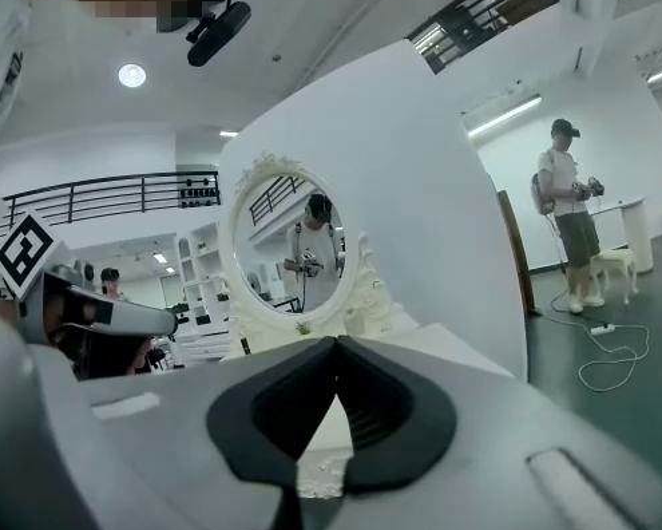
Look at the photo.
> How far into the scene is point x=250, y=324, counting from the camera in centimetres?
76.6 cm
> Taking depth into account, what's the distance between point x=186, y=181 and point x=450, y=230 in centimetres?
464.9 cm
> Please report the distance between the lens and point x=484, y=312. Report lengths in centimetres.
68.2 cm
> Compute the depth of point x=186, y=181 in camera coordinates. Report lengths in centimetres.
342.0 cm
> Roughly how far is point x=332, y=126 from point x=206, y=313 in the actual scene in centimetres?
231.3 cm
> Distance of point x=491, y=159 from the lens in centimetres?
227.1 cm
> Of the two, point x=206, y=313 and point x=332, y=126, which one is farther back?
point x=206, y=313
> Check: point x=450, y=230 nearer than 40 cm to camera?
nope
